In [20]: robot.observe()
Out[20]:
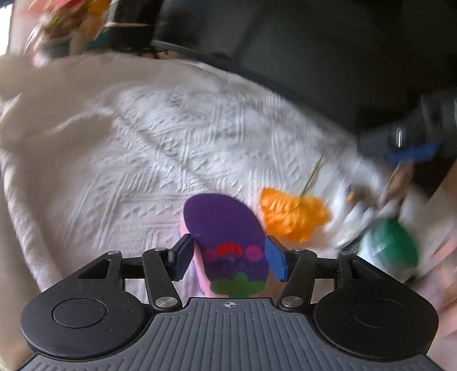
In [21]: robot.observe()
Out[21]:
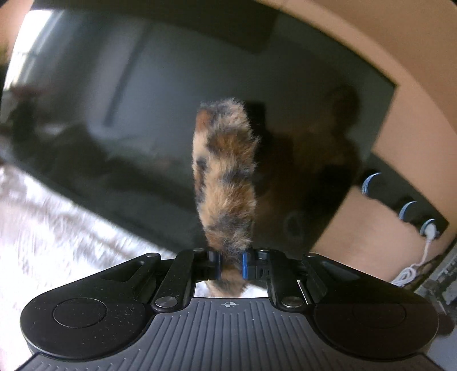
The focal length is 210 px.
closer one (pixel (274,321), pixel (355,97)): pixel (274,321)
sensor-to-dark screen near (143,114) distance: 0.261 meters
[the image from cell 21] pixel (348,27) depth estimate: 0.264 meters
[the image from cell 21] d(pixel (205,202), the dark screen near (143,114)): 0.210 meters
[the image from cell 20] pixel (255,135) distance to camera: 0.294 meters
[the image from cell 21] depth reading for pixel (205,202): 0.113 meters
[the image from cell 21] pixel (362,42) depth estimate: 0.271 meters
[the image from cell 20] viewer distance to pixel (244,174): 0.253 meters
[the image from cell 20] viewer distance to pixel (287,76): 0.341 meters
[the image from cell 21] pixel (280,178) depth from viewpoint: 0.283 meters
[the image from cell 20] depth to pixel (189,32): 0.400 meters
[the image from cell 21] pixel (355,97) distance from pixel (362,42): 0.177 meters
